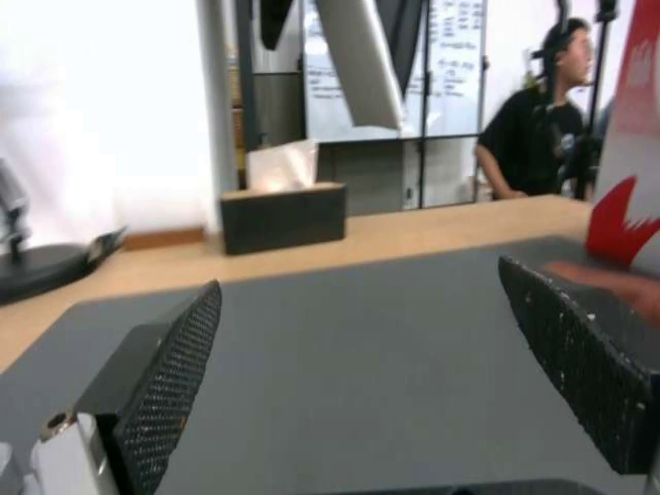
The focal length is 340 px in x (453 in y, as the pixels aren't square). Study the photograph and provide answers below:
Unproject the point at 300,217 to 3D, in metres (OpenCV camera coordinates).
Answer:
(-0.058, -0.048, 0.629)

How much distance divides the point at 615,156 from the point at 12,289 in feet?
2.835

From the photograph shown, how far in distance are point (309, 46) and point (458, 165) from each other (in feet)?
4.924

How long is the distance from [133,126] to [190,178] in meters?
0.131

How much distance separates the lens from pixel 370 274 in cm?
48.1

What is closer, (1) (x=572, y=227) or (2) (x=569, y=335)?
(2) (x=569, y=335)

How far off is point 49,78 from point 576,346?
85.3 cm

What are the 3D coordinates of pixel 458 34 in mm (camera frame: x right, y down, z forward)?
(911, -1182, 2415)

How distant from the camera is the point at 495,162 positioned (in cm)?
184.2

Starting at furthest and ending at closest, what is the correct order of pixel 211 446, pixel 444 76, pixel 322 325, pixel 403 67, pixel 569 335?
pixel 444 76
pixel 403 67
pixel 322 325
pixel 211 446
pixel 569 335

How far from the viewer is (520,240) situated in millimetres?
622

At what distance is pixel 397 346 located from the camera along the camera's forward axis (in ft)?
1.103

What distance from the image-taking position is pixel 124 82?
0.658m

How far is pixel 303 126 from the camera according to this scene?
2.415 metres

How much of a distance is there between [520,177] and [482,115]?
3.445 ft

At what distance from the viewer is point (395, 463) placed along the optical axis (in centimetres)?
22.5

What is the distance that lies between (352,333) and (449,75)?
8.350 feet

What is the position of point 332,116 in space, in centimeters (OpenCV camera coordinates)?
(0.4, -72.5, 240.3)

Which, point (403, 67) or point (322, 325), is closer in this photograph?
point (322, 325)

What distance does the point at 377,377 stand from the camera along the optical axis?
29.7 centimetres

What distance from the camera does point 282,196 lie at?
1.991 feet

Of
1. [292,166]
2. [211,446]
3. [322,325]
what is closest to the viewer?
[211,446]

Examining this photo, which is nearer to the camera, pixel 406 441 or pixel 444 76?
pixel 406 441
